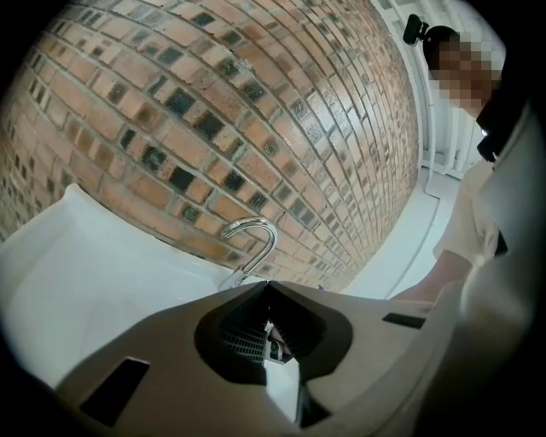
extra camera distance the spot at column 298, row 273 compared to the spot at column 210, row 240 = 26.8 centimetres
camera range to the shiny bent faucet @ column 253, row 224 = 25.2 centimetres
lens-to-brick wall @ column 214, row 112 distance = 20.3 centimetres
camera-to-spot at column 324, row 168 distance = 37.7 centimetres
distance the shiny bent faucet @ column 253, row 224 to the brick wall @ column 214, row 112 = 24.5 centimetres
